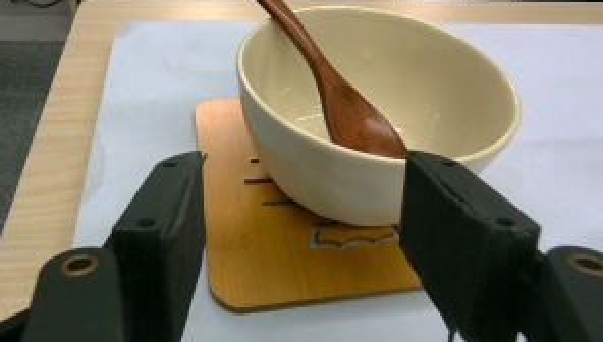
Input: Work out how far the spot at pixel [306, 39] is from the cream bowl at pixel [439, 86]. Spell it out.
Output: eight centimetres
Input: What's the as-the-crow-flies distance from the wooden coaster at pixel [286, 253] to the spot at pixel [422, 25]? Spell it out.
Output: fourteen centimetres
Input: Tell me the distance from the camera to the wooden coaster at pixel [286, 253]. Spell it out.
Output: twenty centimetres
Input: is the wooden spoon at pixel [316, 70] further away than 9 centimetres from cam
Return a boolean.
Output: true
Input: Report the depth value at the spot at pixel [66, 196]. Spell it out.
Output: twenty-three centimetres
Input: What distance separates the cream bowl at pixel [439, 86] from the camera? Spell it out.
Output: twenty-three centimetres
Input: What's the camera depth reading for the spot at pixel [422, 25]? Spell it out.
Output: twenty-three centimetres
